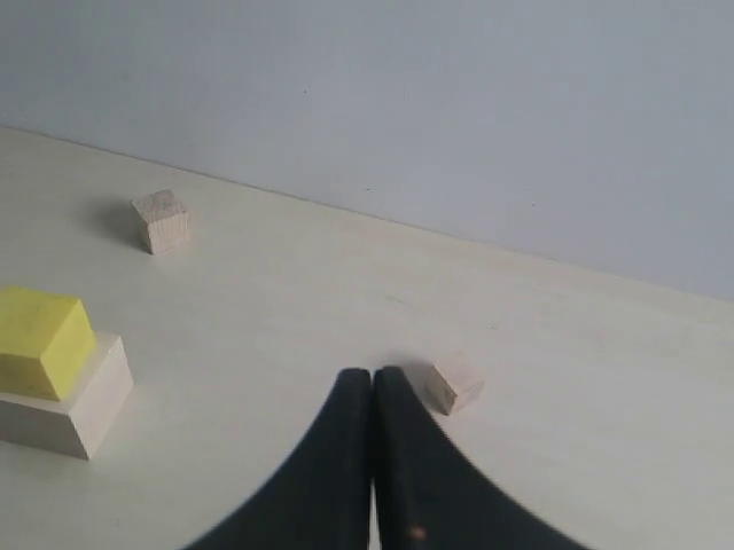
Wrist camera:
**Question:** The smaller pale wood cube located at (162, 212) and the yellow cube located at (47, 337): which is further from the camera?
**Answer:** the smaller pale wood cube

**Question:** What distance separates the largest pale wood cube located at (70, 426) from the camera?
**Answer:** 460mm

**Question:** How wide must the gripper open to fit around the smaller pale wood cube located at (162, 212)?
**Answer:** 60mm

